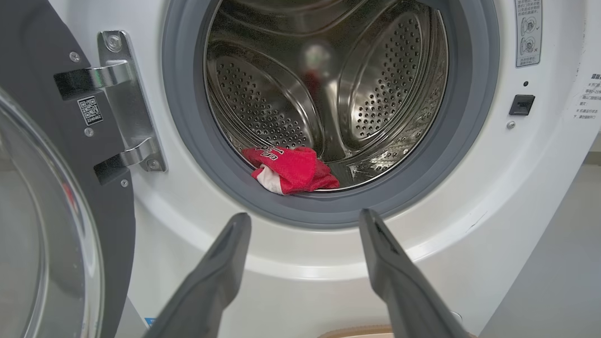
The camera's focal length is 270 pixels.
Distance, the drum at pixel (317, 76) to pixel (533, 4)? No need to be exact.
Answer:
About 38cm, straight-line.
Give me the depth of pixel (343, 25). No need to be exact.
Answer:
Estimated at 49cm.
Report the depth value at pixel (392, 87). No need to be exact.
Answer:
Estimated at 57cm.
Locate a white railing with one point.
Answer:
The camera can't see the white railing from here.
